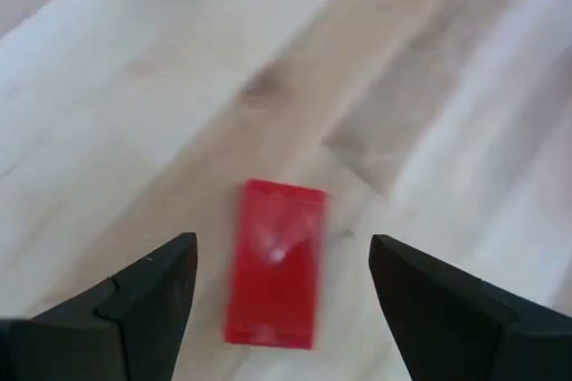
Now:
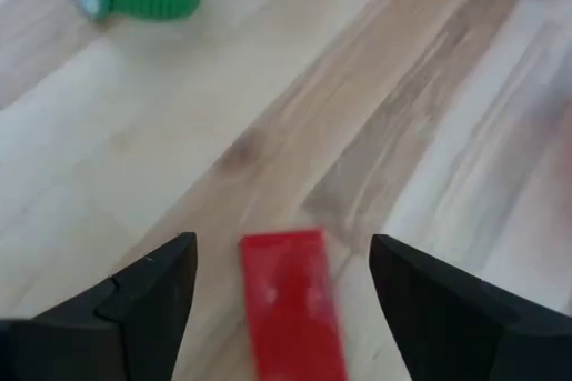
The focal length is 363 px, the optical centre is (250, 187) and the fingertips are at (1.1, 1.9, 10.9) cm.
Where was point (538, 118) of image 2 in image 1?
out of view
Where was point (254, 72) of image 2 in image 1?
out of view
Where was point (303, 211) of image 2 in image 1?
[323, 148]
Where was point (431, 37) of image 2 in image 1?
out of view
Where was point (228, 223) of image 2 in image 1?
[247, 158]
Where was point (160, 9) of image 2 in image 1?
out of view
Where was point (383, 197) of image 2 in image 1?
[406, 135]
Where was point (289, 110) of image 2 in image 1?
[315, 40]
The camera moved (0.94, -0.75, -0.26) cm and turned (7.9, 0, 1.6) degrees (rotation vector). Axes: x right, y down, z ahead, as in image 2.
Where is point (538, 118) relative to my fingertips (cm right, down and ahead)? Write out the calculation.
Match in image 1: out of view, so can't triangulate
Estimated depth ≈ 20.8 cm
Right of the camera ≈ 16.7 cm
Down from the camera ≈ -4.0 cm
Offset = (right, down, depth) − fingertips = (16.7, -4.0, 20.8) − (1.1, 1.9, 10.9) = (15.6, -5.9, 9.9) cm
Between the fingers? no
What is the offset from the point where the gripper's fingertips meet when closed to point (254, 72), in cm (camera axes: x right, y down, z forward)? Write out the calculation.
Match in image 1: out of view, so can't triangulate
Estimated depth ≈ 18.9 cm
Right of the camera = (x − centre x) × depth / focal length = (254 − 250) × 18.9 / 363 = 0.2 cm
Down from the camera = (y − centre y) × depth / focal length = (72 − 187) × 18.9 / 363 = -6.0 cm
Offset = (right, down, depth) − fingertips = (0.2, -6.0, 18.9) − (1.1, 1.9, 10.9) = (-0.9, -7.9, 8.0) cm
Between the fingers? no
